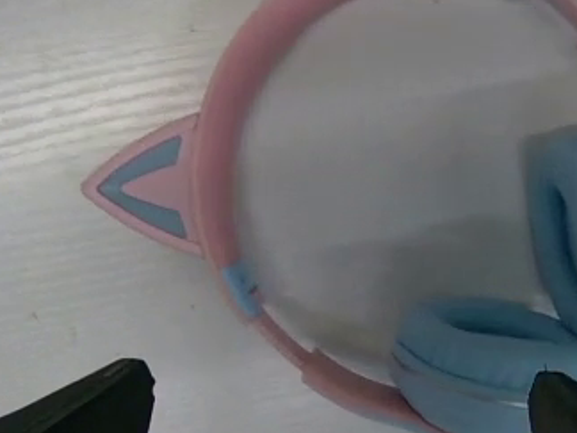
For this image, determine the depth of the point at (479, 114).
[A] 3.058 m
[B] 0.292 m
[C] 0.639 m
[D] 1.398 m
B
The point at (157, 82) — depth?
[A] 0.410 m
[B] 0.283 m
B
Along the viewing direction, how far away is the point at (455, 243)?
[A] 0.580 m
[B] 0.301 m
B
